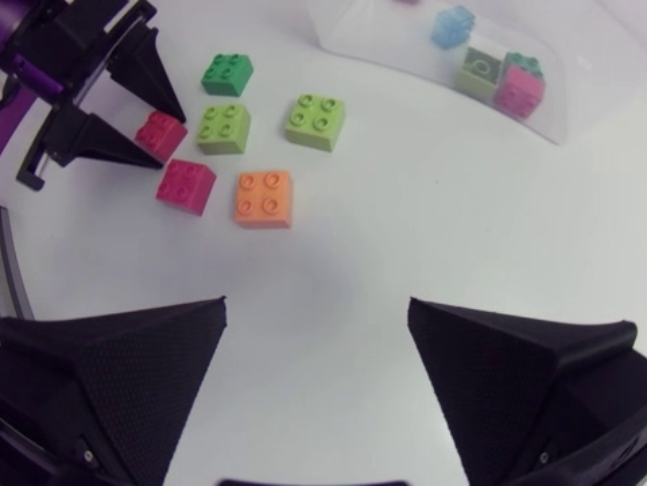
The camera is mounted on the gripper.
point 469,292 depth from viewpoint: 174 millimeters.
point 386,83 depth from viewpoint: 211 millimeters.
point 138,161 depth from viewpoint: 184 millimeters.
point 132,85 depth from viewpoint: 180 millimeters.
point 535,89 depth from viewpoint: 159 millimeters.
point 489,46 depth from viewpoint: 211 millimeters.
